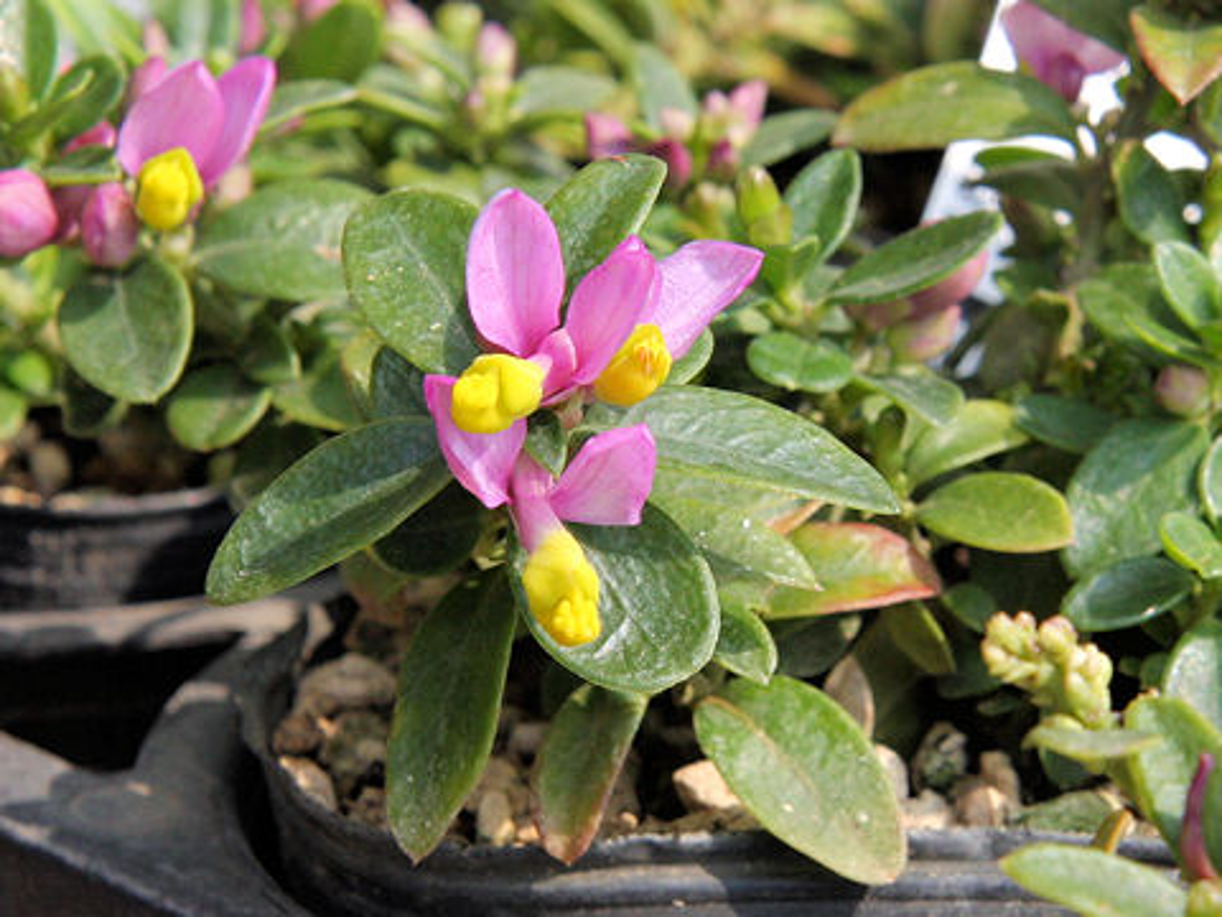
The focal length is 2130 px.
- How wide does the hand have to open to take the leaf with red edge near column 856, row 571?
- The span of the leaf with red edge near column 856, row 571 from edge to edge is 7 mm.
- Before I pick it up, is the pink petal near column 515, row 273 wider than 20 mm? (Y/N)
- N
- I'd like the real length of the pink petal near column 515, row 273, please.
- The longest measurement of the pink petal near column 515, row 273 is around 12 mm.
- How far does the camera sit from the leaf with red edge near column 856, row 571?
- The depth of the leaf with red edge near column 856, row 571 is 178 mm.
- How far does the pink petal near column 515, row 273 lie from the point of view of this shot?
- In this image, the depth of the pink petal near column 515, row 273 is roughly 155 mm.
